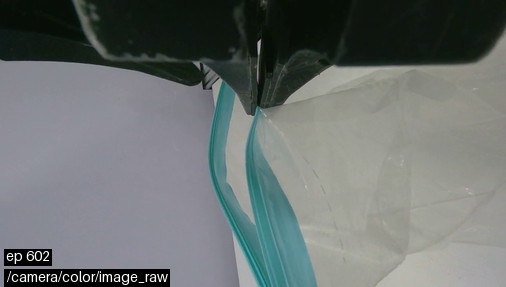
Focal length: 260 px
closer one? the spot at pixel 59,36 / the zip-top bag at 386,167 the spot at pixel 59,36
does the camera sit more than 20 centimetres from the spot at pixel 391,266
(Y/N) Y
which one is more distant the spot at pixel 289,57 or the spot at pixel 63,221 the spot at pixel 63,221
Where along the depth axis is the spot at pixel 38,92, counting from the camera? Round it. 63 centimetres
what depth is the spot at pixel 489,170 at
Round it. 25 centimetres
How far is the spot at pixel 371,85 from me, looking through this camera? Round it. 35 centimetres
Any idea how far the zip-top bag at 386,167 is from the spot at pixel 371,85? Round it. 11 centimetres
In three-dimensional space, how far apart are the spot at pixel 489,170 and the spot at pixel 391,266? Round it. 17 centimetres
